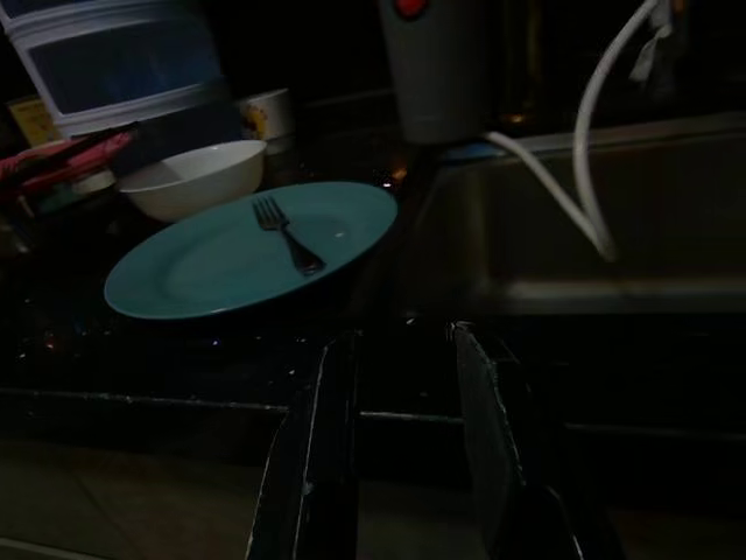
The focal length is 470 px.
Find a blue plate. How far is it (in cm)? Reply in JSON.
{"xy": [213, 263], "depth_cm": 33.2}
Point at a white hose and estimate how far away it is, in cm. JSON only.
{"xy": [586, 116], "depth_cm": 31.5}
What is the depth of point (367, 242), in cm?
29.8
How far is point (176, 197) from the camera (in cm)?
41.7
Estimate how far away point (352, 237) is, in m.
0.318
